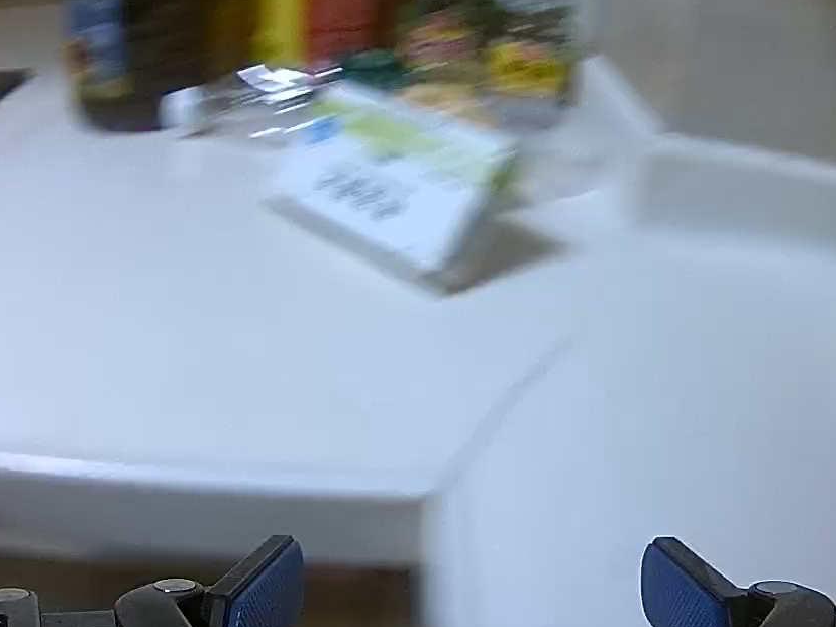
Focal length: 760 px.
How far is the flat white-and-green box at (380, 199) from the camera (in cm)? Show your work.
Real span ≈ 7.9 cm
Opposite edges: (353, 251), (429, 108)
Span in the image = √((429 − 353)² + (251 − 108)²) = 162 px
Depth = focal length × real span / span in the image = 760 × 7.9 / 162 = 37.1 cm
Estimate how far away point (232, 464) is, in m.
0.24
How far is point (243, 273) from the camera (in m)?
0.34
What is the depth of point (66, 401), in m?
0.26
